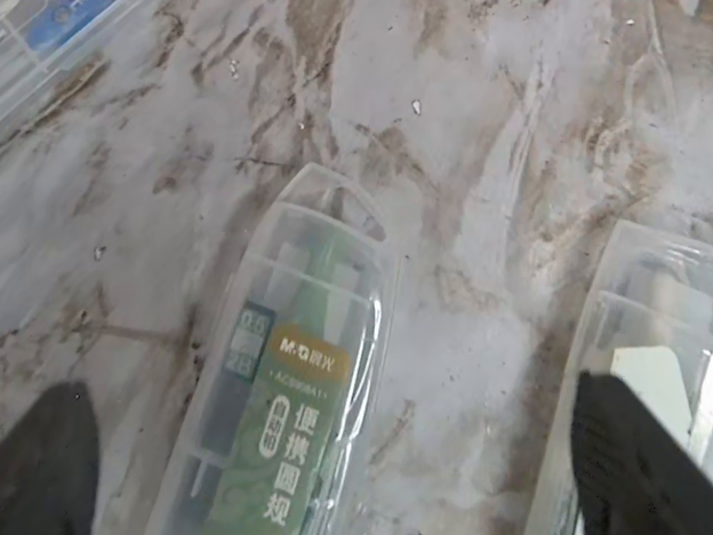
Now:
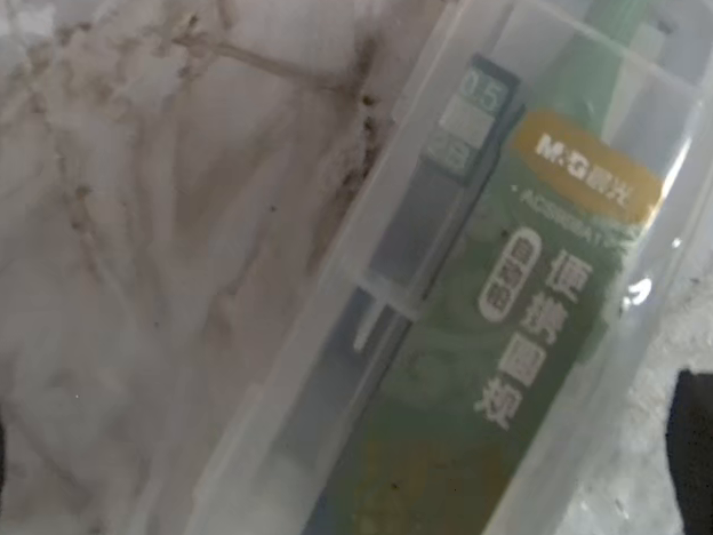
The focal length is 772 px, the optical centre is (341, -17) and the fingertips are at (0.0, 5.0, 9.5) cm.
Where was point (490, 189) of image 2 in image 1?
[259, 376]
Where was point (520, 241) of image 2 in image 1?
[278, 404]
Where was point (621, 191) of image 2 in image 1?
[328, 363]
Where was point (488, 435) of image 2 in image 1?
[273, 532]
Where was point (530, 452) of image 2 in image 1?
out of view
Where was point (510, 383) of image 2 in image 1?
[282, 495]
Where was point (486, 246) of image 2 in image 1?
[259, 411]
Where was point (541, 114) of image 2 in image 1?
[283, 328]
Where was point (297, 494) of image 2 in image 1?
out of view
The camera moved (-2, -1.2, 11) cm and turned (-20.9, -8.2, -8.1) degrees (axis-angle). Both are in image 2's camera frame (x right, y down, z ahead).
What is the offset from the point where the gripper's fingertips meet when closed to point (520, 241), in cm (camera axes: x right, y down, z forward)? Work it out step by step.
In image 1: (278, 404)
Lens distortion: small
Without the rotation = (278, 404) rotated by (20.9, 8.2, 8.1) degrees = (357, 83)
Disparity in x = 357 - 520 = -163 px
Pixels from centre = 357 - 341 = 16 px
Depth = (focal length * move right - pixels from centre * move ahead) / disparity = (772 * (-2) - 16 * 11) / (-163) = (-1544 - 176) / (-163) = -1720 / (-163) = 10.6 cm
Right of the camera ≈ 2.5 cm
Down from the camera ≈ 3.3 cm
Offset = (right, down, depth) - fingertips = (2.5, 3.3, 10.6) - (0.0, 5.0, 9.5) = (2.5, -1.7, 1.1) cm
Between the fingers? no
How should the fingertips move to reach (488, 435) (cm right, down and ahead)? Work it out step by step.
In image 1: (273, 532)
Lens distortion: small, but non-square pixels can throw off triangulation
Estimated depth ≈ 11.0 cm
Right of the camera ≈ 2.1 cm
Down from the camera ≈ 6.0 cm
Offset = (right, down, depth) - fingertips = (2.1, 6.0, 11.0) - (0.0, 5.0, 9.5) = (2.1, 1.0, 1.5) cm
Between the fingers? maybe
